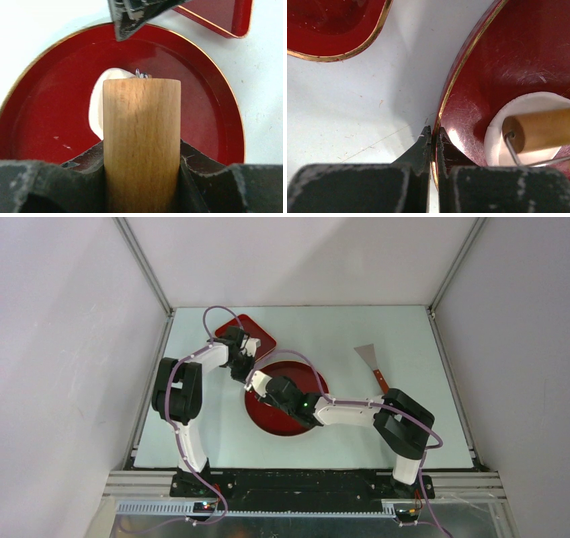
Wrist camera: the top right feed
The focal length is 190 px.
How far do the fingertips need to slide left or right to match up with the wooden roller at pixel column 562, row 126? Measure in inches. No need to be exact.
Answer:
4 inches right, roughly.
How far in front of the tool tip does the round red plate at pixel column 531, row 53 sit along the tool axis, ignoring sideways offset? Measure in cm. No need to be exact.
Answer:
Estimated 3 centimetres.
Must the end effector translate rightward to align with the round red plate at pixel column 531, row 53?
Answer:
yes
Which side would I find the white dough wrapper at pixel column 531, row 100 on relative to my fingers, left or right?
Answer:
Easy: right.
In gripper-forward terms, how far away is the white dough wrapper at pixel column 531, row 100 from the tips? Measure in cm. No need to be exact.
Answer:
2 centimetres forward.
